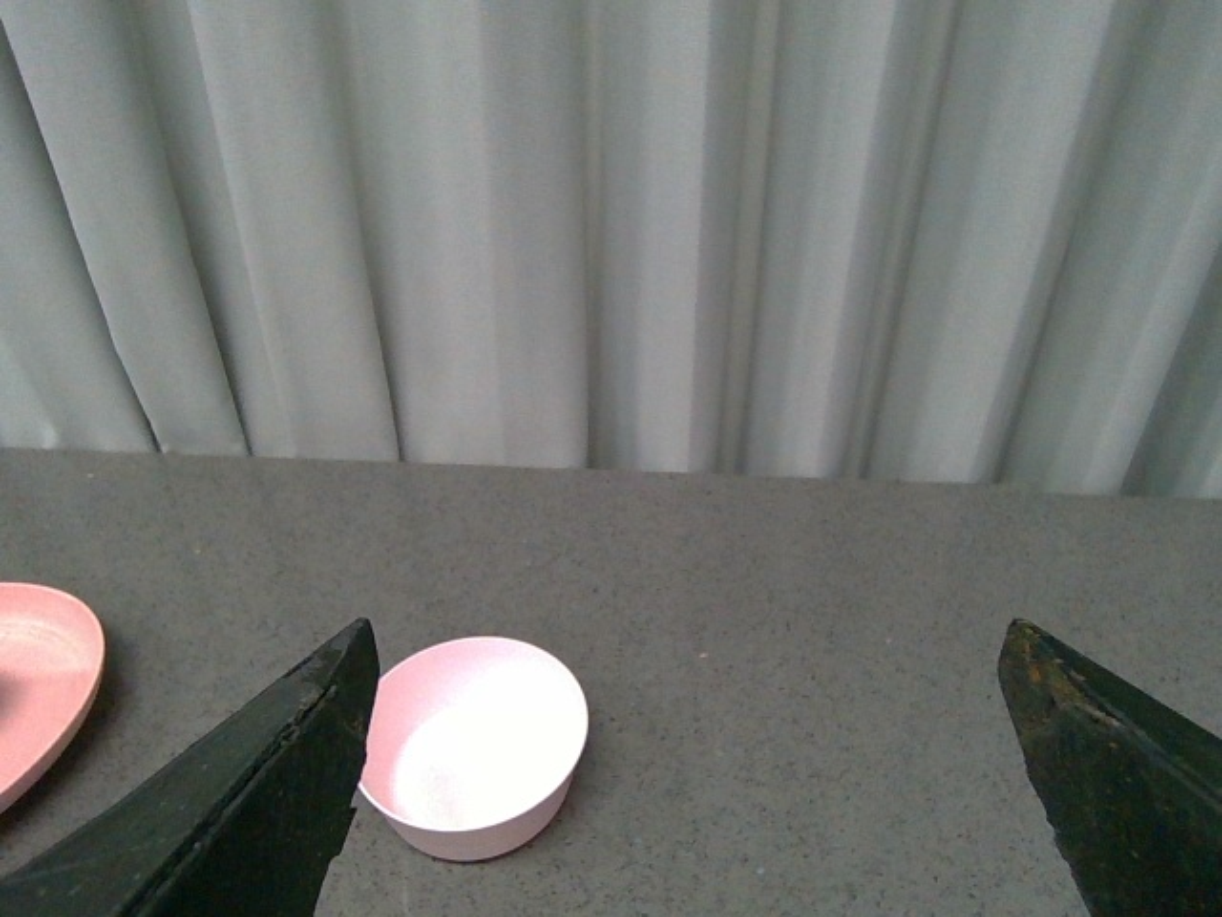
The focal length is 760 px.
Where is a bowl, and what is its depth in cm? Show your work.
Location: (482, 717)
Endpoints: (448, 858), (499, 637)
Size in the image = sqrt((499 - 448)^2 + (858 - 637)^2) = 227 px
True size: about 12.1 cm
Distance from the camera = focal length * true size / size in the image = 760 * 12.1 / 227 = 40.5 cm
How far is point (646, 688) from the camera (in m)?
0.473
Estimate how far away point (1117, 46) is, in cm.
52.3
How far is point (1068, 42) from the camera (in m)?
0.516
